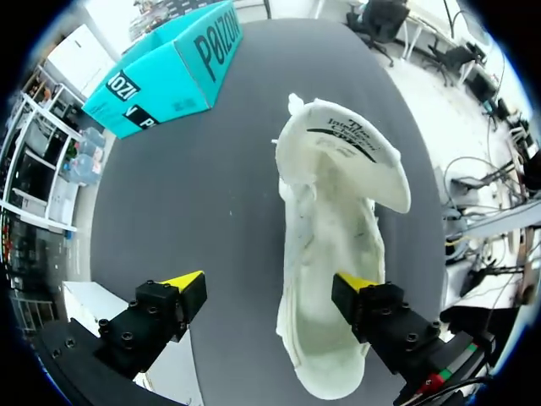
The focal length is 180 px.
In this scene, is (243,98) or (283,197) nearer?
(283,197)

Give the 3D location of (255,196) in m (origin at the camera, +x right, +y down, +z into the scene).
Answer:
(-0.020, -0.015, 0.226)

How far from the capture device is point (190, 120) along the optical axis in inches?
10.92

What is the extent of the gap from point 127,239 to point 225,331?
227 millimetres

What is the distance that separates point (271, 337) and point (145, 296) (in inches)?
7.00

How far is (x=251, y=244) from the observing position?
0.694ft

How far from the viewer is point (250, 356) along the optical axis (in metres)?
0.17

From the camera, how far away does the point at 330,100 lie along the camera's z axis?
0.25 metres

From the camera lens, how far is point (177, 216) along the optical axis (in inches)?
9.16

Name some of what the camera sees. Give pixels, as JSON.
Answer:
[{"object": "raised tongue", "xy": [346, 143]}]

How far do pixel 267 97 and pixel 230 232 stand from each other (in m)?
0.23

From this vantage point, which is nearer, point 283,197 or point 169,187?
point 283,197

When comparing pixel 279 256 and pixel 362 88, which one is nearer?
pixel 279 256

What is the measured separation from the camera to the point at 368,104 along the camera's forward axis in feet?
0.80

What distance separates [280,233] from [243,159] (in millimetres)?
115

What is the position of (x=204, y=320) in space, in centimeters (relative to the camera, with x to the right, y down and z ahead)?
(-8.9, 15.1, 19.3)

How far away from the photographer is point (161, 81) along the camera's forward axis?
0.19 m

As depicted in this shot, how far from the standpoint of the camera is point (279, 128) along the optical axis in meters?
0.25
